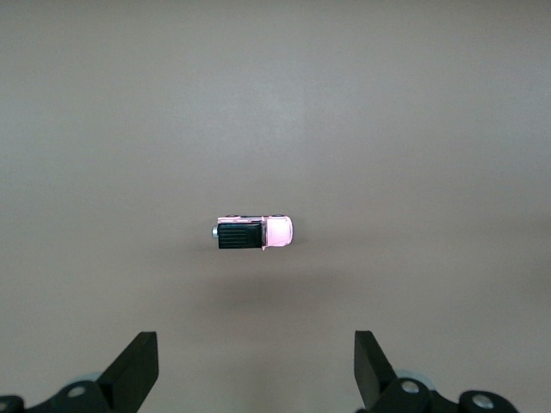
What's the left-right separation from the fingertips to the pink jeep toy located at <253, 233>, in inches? left 1.2 inches
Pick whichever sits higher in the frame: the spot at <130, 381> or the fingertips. the fingertips
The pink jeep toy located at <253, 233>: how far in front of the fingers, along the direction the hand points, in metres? 0.375 metres
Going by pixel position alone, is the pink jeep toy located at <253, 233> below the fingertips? no
